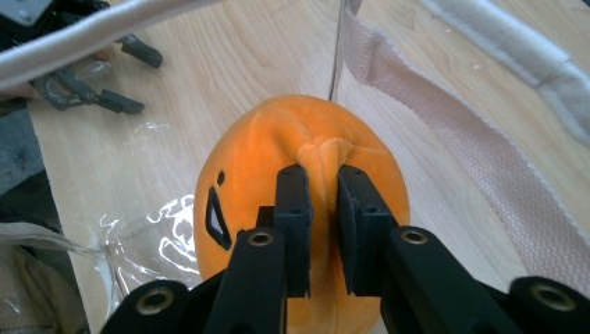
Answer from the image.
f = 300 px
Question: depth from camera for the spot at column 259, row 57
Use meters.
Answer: 0.335 m

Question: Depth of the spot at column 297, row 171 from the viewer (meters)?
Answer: 0.099 m

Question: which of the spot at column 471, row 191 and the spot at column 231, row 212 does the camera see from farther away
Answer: the spot at column 471, row 191

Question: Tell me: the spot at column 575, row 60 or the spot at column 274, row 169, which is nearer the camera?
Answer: the spot at column 274, row 169

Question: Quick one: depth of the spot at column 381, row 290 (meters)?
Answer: 0.078 m

